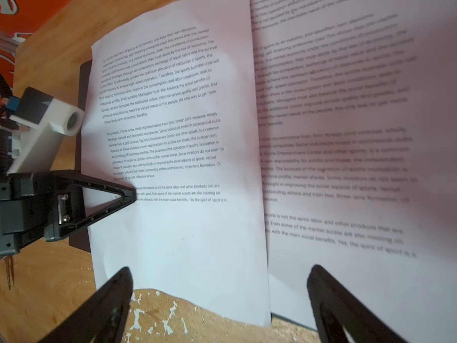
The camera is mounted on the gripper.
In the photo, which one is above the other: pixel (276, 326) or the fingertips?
the fingertips
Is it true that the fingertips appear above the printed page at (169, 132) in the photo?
no
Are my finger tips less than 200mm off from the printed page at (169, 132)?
yes
